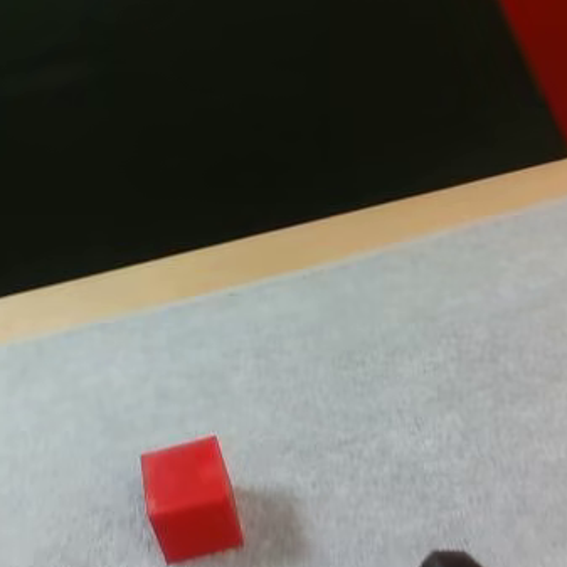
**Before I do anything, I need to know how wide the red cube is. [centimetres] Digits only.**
4.0

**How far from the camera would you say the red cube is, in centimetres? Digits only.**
46.0

